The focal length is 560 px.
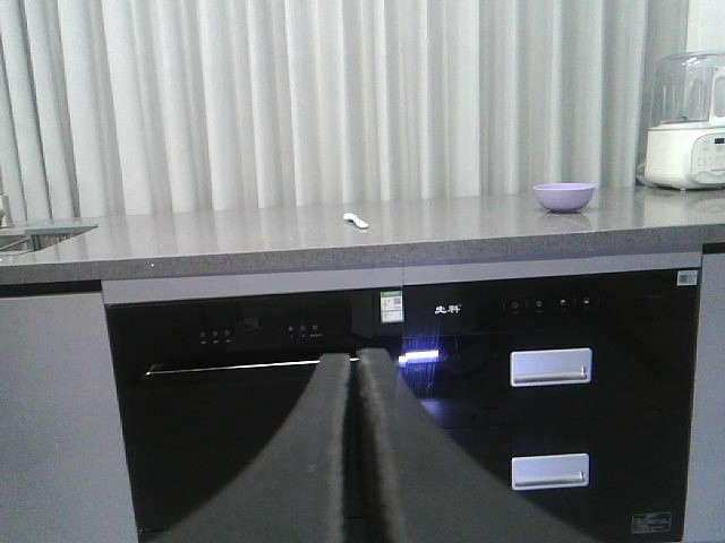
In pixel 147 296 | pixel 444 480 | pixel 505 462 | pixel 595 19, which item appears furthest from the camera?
pixel 595 19

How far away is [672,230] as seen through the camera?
3.523ft

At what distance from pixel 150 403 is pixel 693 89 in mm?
1568

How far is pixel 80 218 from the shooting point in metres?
1.691

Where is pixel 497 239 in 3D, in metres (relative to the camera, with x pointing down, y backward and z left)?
(-0.015, -1.071, -0.281)

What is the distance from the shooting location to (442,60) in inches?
64.59

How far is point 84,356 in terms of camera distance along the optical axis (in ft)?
3.609

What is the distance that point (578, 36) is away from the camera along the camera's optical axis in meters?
1.630

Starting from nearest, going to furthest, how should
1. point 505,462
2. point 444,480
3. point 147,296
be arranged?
point 444,480
point 147,296
point 505,462

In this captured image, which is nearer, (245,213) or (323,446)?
(323,446)

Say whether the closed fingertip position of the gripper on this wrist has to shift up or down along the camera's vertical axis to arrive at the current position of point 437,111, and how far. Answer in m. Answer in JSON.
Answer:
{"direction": "up", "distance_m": 0.432}

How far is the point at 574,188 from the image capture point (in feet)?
4.286

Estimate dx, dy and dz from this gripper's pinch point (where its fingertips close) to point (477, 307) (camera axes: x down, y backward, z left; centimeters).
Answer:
(8.9, -99.2, -25.2)

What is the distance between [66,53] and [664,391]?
1.725 metres

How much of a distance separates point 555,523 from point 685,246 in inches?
47.23

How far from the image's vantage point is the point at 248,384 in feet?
3.680

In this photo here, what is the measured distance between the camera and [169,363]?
1.116m

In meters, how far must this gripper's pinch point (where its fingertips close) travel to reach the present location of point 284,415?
1.072

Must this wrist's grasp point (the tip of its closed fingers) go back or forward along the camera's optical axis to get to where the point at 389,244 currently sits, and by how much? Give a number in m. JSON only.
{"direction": "forward", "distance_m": 0.952}

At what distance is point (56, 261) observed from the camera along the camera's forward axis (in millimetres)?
1077

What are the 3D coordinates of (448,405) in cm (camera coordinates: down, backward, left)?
(32.5, -115.6, -20.1)

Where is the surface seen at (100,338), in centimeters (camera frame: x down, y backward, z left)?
(17.7, -109.4, 48.3)

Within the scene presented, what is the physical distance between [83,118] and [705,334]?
1.660 meters

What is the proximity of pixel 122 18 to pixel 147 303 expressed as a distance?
946mm

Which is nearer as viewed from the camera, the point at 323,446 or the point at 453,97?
the point at 323,446

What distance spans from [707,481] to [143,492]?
1187mm

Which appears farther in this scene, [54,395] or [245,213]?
[245,213]
